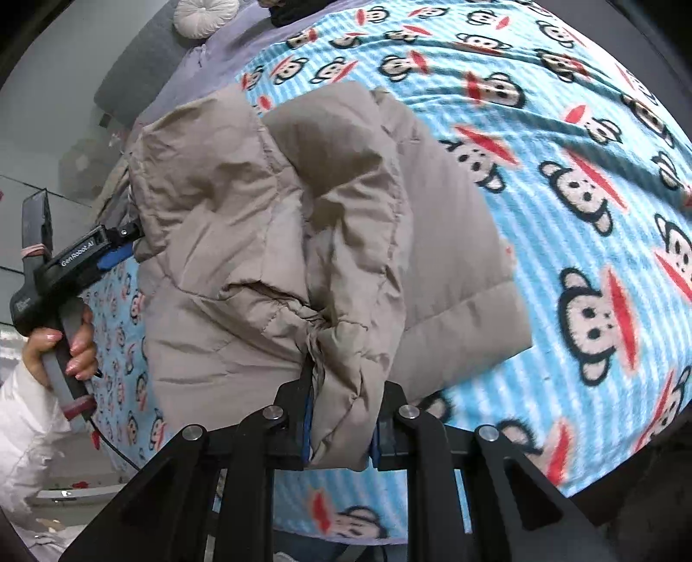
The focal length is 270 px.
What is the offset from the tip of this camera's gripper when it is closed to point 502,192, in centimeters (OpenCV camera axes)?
(12.5, -11.6, 3.9)

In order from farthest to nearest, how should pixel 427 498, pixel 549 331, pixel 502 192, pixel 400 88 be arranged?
1. pixel 400 88
2. pixel 502 192
3. pixel 549 331
4. pixel 427 498

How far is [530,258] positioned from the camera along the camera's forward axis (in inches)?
5.93

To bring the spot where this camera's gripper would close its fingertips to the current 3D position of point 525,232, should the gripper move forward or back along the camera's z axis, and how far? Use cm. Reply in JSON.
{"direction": "forward", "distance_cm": 2.7}

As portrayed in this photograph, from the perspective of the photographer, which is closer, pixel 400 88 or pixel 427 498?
pixel 427 498

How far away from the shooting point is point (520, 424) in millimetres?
122

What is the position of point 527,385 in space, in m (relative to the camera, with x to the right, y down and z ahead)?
(0.116, 0.056, 0.129)

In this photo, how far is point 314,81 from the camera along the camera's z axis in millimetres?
287

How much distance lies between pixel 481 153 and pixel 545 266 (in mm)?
110

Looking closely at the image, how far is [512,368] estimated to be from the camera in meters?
0.136

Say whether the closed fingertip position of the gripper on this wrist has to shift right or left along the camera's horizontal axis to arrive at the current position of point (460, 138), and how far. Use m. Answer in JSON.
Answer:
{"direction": "right", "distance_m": 0.105}

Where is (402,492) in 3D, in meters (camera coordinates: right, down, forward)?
(0.043, 0.139, 0.145)

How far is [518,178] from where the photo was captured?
0.536 feet

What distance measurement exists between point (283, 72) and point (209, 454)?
0.505 m

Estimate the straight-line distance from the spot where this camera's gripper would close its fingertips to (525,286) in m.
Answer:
0.132

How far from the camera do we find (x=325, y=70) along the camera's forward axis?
28.3 centimetres

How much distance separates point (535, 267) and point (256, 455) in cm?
19.1

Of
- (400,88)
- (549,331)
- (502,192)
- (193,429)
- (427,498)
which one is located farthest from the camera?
(400,88)

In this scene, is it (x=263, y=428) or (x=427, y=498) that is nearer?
(x=427, y=498)

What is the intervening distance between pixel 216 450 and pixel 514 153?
0.882ft

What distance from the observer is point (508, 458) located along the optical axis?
5.3 centimetres

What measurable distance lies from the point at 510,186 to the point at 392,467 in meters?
0.207

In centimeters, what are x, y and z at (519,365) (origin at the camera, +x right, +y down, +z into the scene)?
(11.2, 4.5, 13.5)

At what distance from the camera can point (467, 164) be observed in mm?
183

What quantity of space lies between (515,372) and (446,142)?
0.193m

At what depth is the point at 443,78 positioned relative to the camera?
20.5 centimetres

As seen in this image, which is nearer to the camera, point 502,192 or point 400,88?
point 502,192
